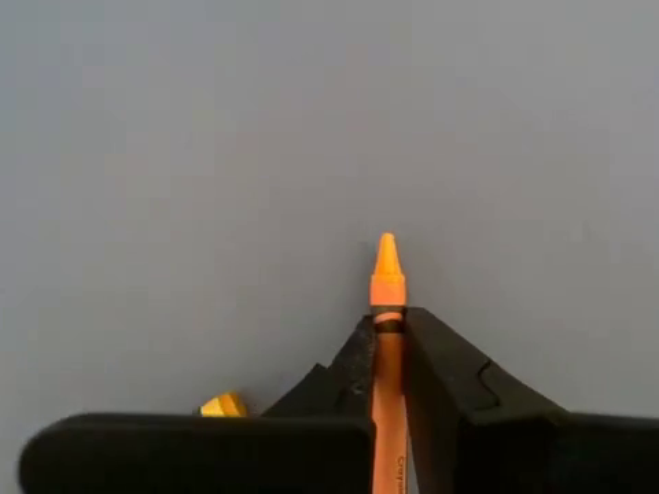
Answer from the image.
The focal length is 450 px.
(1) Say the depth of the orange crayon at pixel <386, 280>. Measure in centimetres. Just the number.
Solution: 9.9
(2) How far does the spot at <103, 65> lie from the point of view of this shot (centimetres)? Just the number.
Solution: 11.2
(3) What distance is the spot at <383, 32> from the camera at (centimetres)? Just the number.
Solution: 11.6
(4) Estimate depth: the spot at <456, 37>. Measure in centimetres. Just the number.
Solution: 11.6
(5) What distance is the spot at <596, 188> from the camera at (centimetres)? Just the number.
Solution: 11.1
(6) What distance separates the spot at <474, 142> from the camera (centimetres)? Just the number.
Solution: 11.2
